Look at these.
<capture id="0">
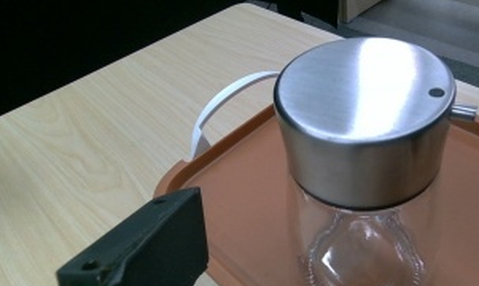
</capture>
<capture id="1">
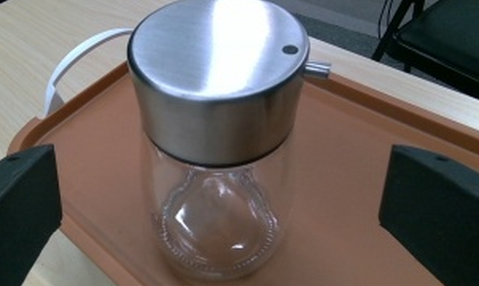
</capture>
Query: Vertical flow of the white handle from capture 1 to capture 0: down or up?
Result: Down.
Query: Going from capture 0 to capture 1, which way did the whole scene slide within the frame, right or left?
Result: Left.
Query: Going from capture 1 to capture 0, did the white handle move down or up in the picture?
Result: Down.
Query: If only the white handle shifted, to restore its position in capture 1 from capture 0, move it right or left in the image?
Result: Left.
